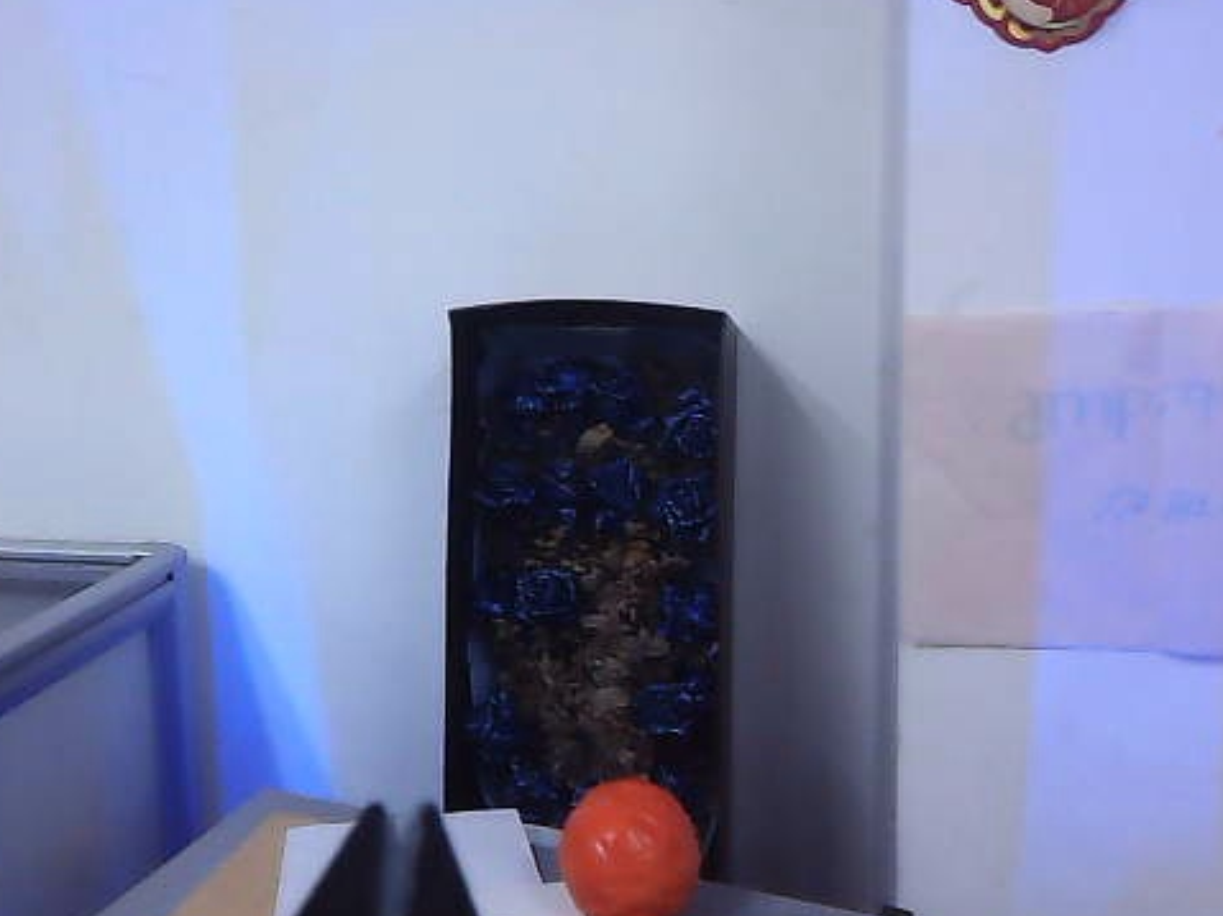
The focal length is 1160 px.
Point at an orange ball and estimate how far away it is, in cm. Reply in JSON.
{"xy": [628, 835], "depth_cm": 61.3}
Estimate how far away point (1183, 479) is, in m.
0.704
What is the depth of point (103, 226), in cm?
108.4
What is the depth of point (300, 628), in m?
1.079
